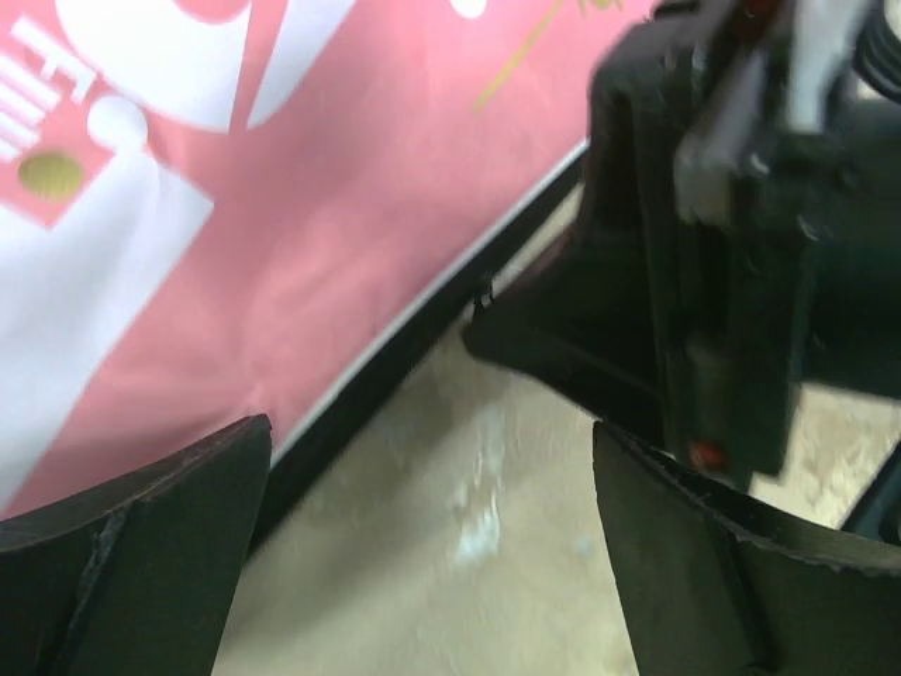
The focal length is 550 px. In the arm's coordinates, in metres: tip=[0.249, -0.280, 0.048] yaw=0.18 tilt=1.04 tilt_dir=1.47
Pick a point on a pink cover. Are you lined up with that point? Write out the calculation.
Pink cover: pixel (292, 161)
Spot straight below the gripper: (384, 430)
Gap right in the image ≈ -0.035 m
Gap up in the image ≈ 0.080 m
Image right, in the arm's axes = (cos(yaw), sin(yaw)) = (cos(0.18), sin(0.18)) = (0.984, 0.179)
Image up, in the arm's axes = (-sin(yaw), cos(yaw)) = (-0.179, 0.984)
Move = gap right * image right + gap up * image up = -0.035 * (0.984, 0.179) + 0.080 * (-0.179, 0.984) = (-0.049, 0.072) m
Target = tip + move = (0.249, -0.280) + (-0.049, 0.072) = (0.200, -0.208) m
Distance to move = sqrt((-0.049)^2 + 0.072^2) = 0.087 m
Lined up (within 0.02 m)? 0.087 >= 0.02, so no
